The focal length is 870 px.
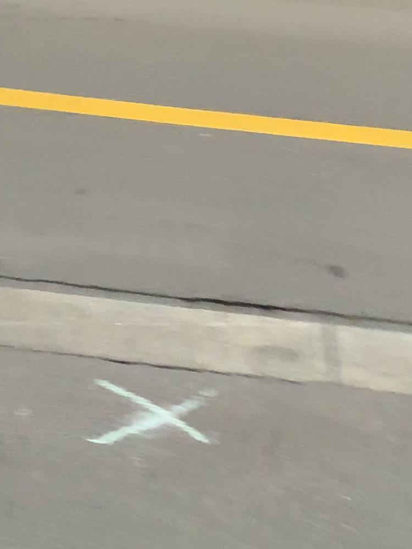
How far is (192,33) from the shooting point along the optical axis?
4146 millimetres

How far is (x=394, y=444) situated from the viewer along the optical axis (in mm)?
1951

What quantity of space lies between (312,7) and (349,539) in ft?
11.4

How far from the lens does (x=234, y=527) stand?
172 cm

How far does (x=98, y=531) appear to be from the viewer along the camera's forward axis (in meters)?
1.68

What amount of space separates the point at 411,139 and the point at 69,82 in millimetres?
1409

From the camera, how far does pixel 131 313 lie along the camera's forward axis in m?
2.27

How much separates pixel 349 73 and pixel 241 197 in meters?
1.27

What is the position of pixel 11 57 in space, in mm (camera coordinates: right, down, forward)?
(-852, -947, 3728)

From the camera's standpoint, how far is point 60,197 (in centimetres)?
285

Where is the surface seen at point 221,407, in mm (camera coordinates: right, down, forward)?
(34, 295, 1996)

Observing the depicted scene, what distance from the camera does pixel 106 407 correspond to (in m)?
1.96

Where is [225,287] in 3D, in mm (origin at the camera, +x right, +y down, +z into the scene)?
(56, 38, 2527)

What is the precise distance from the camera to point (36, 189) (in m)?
2.88

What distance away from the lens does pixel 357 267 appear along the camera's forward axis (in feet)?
8.77
